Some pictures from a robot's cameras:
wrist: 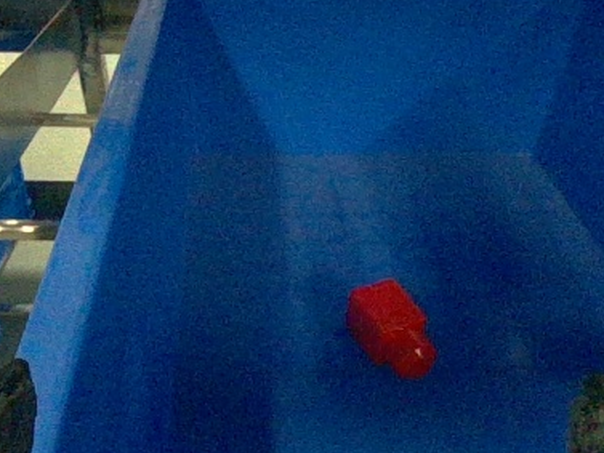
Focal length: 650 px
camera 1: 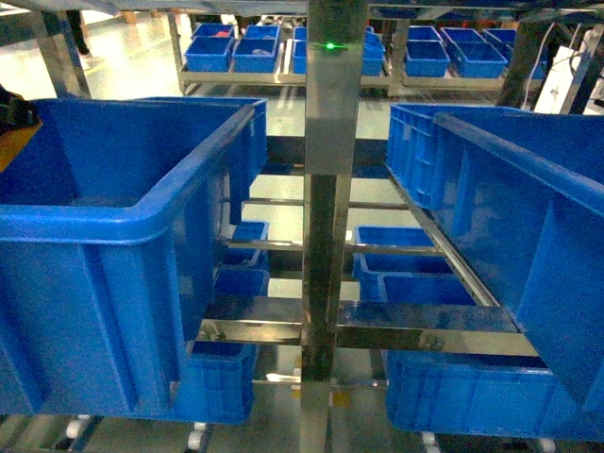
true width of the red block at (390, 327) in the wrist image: 1.6 inches
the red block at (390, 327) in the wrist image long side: 2.5 inches
